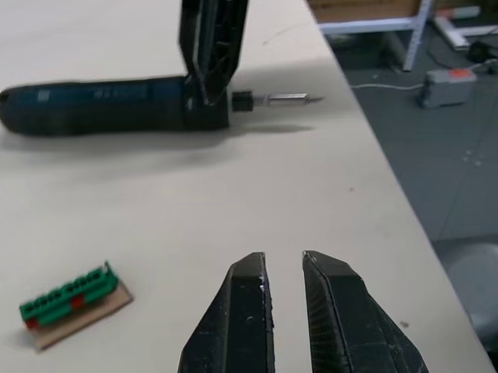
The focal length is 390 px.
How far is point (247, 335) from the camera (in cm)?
6.4
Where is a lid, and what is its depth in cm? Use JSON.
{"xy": [212, 20], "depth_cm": 21.8}
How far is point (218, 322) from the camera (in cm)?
6.9
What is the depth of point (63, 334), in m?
0.194
